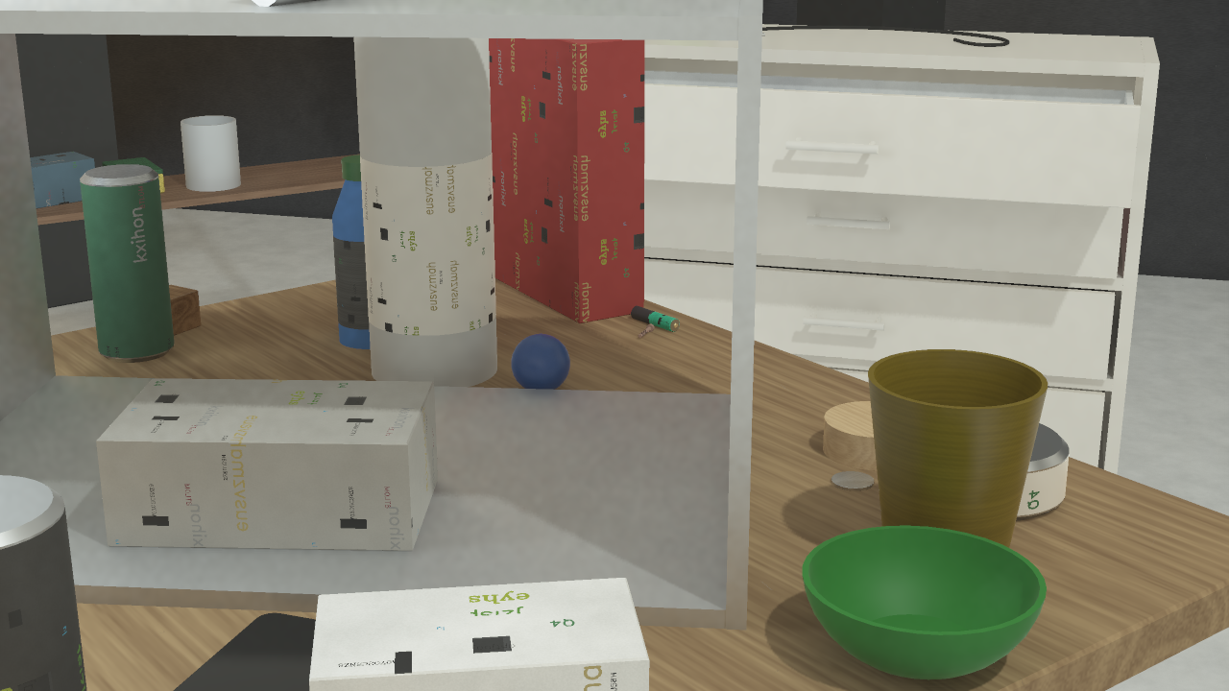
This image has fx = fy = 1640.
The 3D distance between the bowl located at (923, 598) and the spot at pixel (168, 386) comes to 43 centimeters.
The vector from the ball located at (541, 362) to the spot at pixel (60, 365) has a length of 35 centimeters.
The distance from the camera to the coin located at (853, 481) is 96 centimeters.
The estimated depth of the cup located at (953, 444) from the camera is 80 centimeters.
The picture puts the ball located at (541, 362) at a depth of 108 centimeters.
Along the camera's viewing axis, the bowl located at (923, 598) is 80 centimeters out.
